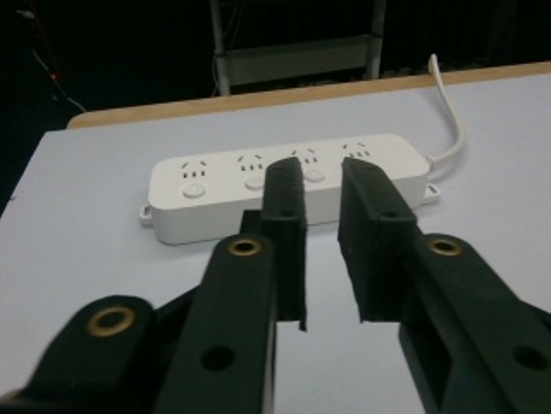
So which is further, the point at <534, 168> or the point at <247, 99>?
The point at <247, 99>.
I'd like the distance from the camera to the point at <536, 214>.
275mm.
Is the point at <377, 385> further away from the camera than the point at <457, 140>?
No.
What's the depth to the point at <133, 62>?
1766mm.
